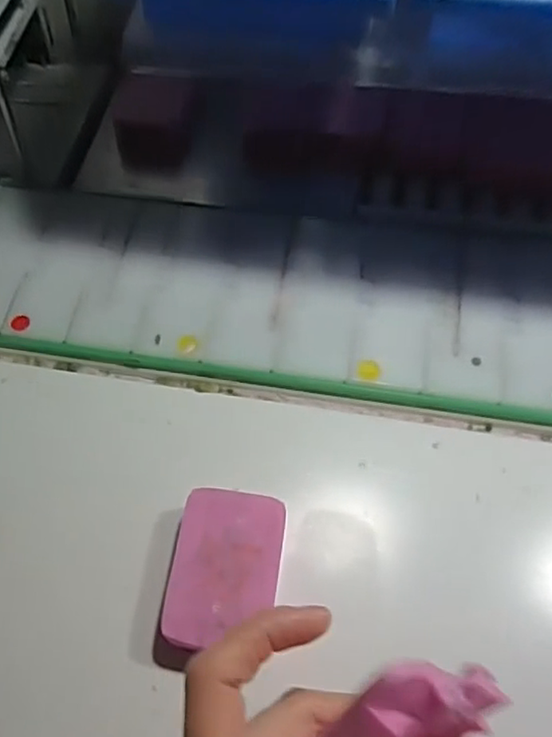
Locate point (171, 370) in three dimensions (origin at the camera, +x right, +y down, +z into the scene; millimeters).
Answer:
(-57, 2, 337)

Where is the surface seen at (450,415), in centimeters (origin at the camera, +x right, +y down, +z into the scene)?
(8.8, 2.7, 33.2)

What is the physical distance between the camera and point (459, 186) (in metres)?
0.43

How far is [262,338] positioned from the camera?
34.4cm

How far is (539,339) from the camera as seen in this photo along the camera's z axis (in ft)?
1.15

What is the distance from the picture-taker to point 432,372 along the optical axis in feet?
1.11

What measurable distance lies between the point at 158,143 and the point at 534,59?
9.01 inches

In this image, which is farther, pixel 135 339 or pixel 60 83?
pixel 60 83

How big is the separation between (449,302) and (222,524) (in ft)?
0.59

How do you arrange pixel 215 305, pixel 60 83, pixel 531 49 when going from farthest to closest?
pixel 60 83 → pixel 215 305 → pixel 531 49

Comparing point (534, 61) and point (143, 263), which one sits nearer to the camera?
point (534, 61)

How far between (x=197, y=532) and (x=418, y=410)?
13.5cm

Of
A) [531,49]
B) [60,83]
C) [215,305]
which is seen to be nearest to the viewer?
[531,49]

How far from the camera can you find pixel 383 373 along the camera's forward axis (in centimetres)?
33.4

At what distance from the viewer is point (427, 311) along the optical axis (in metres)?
0.36

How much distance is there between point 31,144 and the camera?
42.2 cm

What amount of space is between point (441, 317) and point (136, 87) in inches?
9.99

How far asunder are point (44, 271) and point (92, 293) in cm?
3.4

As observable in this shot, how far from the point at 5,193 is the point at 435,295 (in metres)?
0.27

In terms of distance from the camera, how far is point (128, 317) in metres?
0.35

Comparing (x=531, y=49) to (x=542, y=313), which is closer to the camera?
(x=531, y=49)

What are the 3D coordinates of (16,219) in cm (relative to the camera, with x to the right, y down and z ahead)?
(-16.0, -8.9, 39.0)

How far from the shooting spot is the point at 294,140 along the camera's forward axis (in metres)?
0.43
